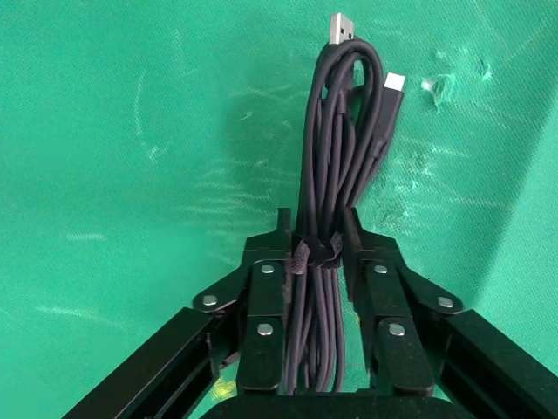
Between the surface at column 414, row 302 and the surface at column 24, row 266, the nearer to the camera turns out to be the surface at column 414, row 302.
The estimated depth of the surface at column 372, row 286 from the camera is 10.8 cm.
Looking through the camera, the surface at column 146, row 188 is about 18.3 cm away.
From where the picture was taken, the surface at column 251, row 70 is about 17.1 cm away.
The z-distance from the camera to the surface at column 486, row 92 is 16.3 cm.
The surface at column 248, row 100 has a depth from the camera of 17.3 cm.
